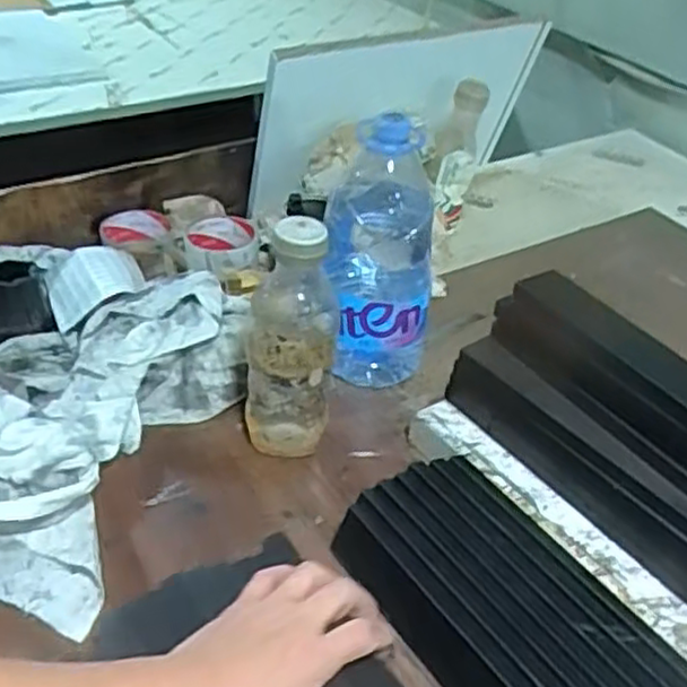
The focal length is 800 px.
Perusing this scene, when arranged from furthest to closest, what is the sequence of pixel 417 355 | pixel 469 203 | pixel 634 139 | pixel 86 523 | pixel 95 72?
pixel 95 72 > pixel 634 139 > pixel 469 203 > pixel 417 355 > pixel 86 523

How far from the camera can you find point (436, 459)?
64.4cm

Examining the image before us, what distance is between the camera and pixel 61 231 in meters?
0.923

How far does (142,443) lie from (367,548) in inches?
9.43

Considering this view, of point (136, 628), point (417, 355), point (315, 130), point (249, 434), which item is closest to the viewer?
point (136, 628)

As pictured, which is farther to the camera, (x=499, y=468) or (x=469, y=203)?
(x=469, y=203)

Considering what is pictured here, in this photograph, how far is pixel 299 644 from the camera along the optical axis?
0.465 m

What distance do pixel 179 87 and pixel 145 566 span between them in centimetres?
96.7

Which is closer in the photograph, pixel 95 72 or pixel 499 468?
pixel 499 468

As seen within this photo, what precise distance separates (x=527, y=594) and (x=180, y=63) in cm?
114.7

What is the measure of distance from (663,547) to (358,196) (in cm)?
38.3

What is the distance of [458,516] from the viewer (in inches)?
23.40

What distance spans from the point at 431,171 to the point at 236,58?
23.25 inches

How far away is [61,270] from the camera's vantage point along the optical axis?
871mm

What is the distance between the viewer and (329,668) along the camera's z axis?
45.8cm

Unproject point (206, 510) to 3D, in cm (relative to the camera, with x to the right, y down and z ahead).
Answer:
(-11.0, 13.4, 64.3)

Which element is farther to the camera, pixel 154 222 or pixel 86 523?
pixel 154 222

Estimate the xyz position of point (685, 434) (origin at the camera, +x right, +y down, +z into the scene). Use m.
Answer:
(0.220, 0.059, 0.501)

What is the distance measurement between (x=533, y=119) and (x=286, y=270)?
3.477 feet

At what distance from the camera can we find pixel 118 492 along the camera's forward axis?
2.171 ft

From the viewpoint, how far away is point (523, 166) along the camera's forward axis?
1.152 m

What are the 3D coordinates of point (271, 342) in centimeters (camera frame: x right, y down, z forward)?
(-5.5, 0.0, 62.1)

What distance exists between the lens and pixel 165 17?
150.6cm
